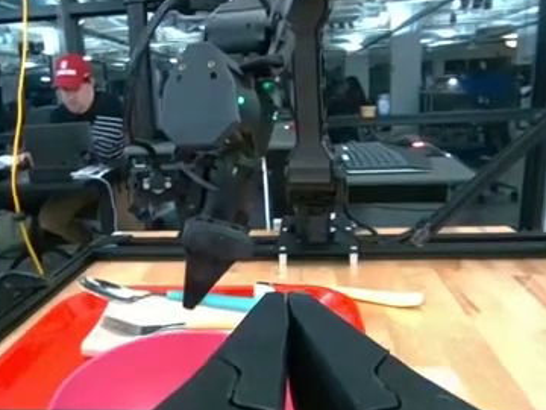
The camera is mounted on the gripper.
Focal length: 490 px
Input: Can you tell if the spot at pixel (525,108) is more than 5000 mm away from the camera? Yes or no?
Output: No
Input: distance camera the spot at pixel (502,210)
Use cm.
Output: About 353.4 cm
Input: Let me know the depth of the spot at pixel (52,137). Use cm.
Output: About 220.0 cm
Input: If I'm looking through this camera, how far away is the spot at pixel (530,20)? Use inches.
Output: About 142.8 in
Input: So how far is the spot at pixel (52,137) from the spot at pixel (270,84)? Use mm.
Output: About 2037 mm
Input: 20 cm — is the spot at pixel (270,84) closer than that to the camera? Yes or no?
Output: No
